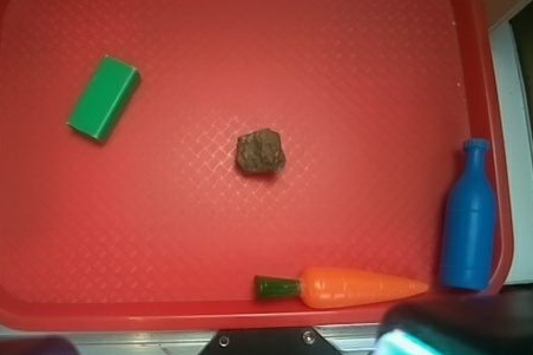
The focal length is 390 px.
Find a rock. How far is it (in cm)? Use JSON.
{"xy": [260, 152], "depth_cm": 28.6}
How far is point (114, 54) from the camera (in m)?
0.301
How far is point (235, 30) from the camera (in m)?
0.304
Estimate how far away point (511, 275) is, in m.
0.289
